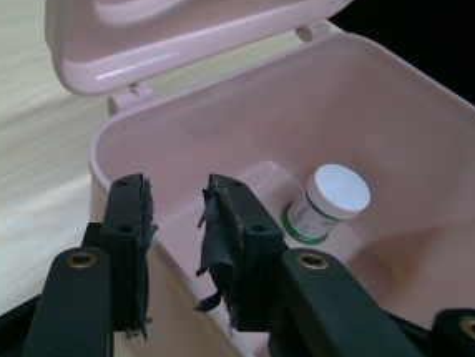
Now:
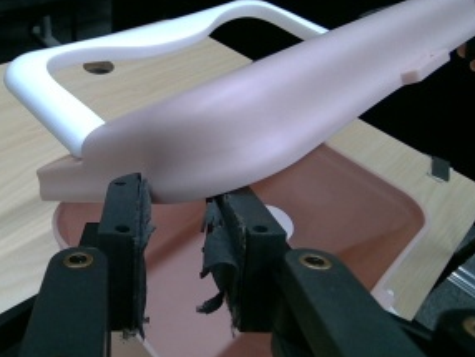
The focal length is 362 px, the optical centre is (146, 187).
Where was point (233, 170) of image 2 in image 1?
moved
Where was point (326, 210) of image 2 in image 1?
[415, 176]
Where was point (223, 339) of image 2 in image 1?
hidden
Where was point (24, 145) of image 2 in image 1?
[31, 68]
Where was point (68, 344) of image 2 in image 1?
on the gripper
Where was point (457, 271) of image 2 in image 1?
hidden
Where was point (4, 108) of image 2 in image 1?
[8, 22]
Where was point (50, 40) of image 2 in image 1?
out of view
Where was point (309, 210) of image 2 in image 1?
[389, 175]
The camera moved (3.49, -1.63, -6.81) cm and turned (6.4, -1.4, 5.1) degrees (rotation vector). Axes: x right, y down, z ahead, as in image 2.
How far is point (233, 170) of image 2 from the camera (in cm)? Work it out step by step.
In image 1: it moved, so can't triangulate
Depth ≈ 9.3 cm
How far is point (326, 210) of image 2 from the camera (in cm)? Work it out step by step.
In image 1: (415, 176)
Lens distortion: small
With the camera's turn undone = (415, 176) rotated by (-6.4, 1.4, -5.1) degrees = (428, 192)
Parallax in x = 428 − 326 = 102 px
Pixels from centre = 428 − 146 = 282 px
Depth = (focal length × move right − pixels from centre × move ahead) / parallax = (362 × 3.49 − 282 × (-6.81)) / 102 = (1263.38 − (-1920.42)) / 102 = 3183.8 / 102 = 31.2 cm
